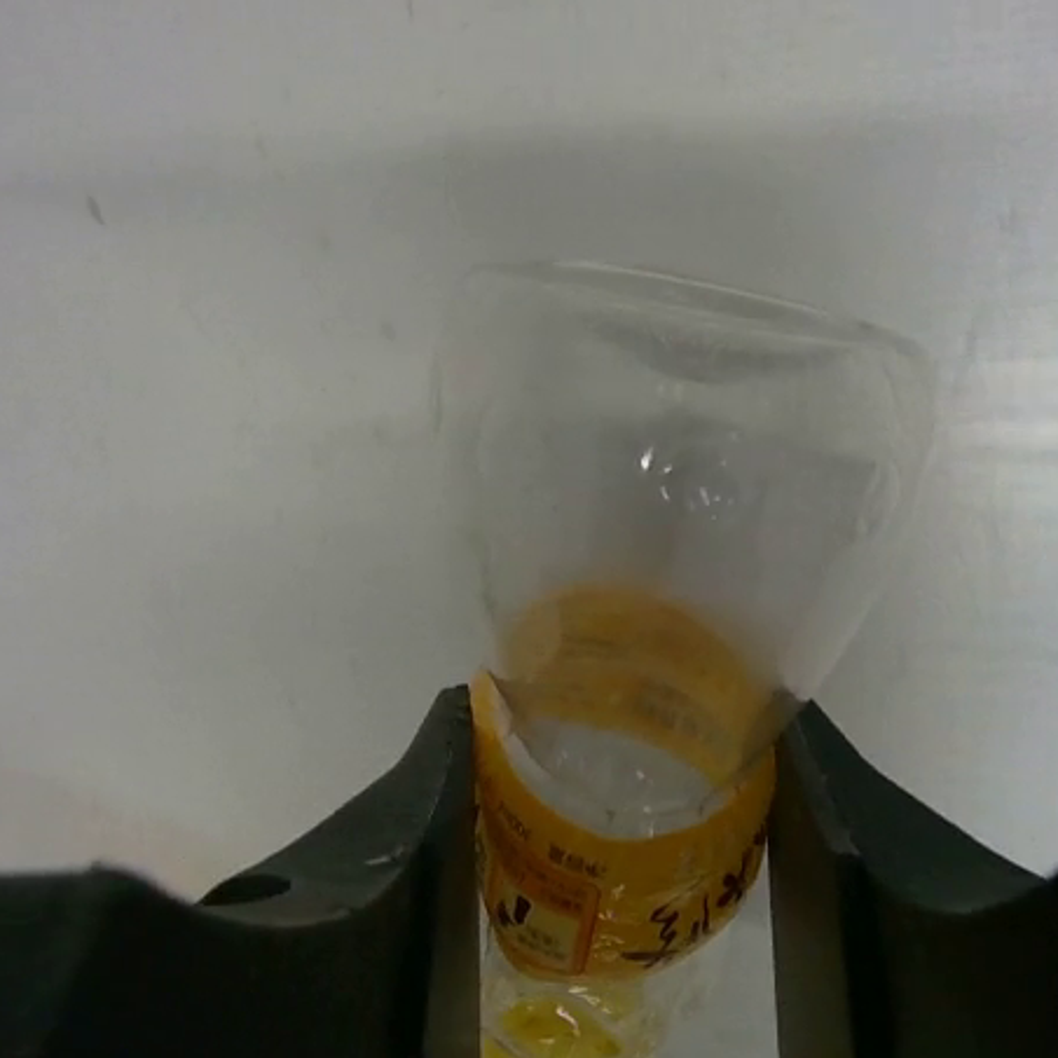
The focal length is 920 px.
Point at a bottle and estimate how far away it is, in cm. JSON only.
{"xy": [689, 457], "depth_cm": 16.4}
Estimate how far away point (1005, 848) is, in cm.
16.9
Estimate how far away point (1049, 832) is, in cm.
16.6
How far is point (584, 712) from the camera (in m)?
0.118
